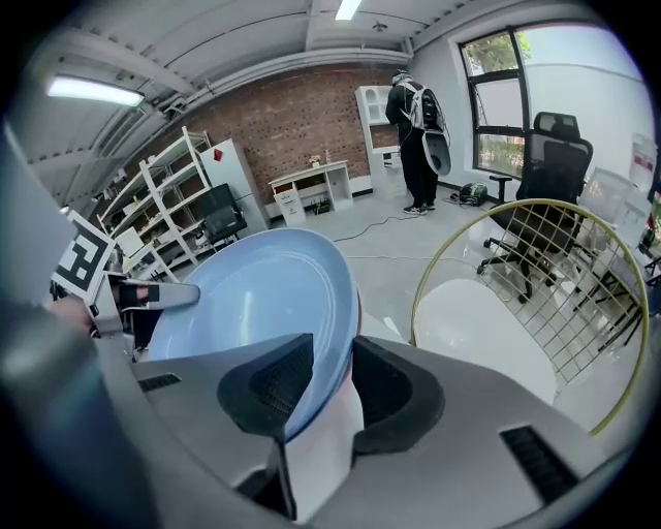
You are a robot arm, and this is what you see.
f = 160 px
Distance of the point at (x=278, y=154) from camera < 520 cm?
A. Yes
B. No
A.
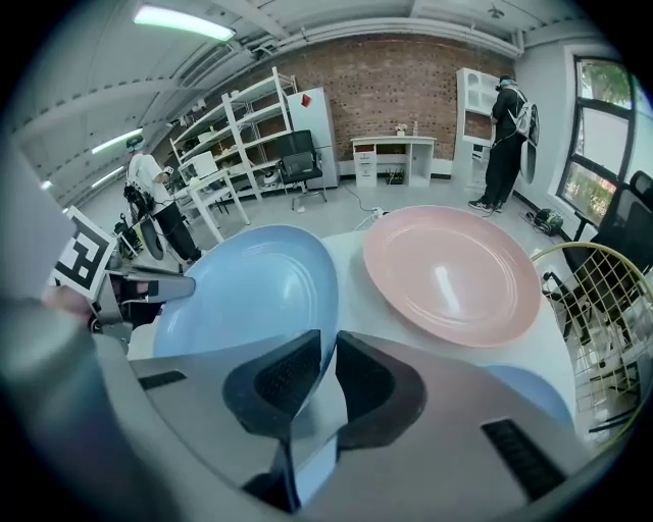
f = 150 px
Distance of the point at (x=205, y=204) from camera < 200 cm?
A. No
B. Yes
B.
